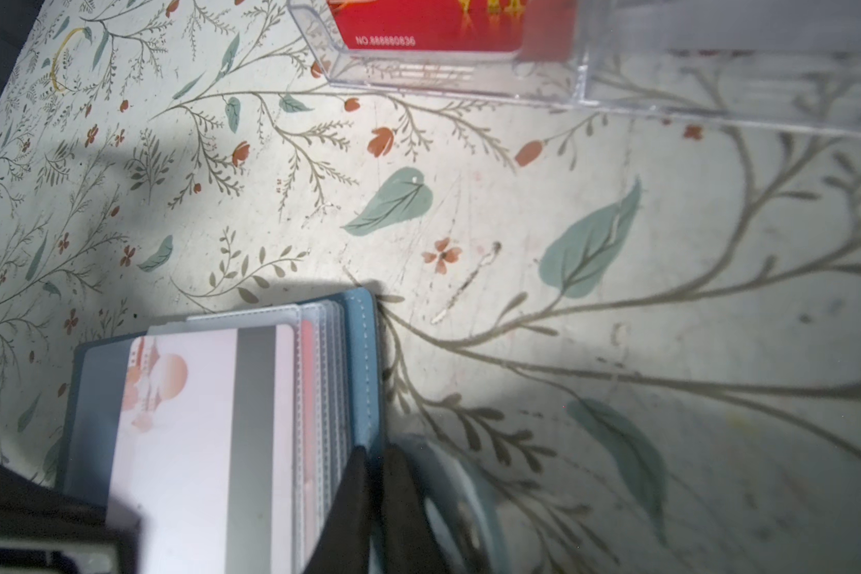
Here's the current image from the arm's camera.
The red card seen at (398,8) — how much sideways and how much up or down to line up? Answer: 8 mm to the right, 108 mm up
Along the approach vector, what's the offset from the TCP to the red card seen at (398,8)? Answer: Roughly 78 mm
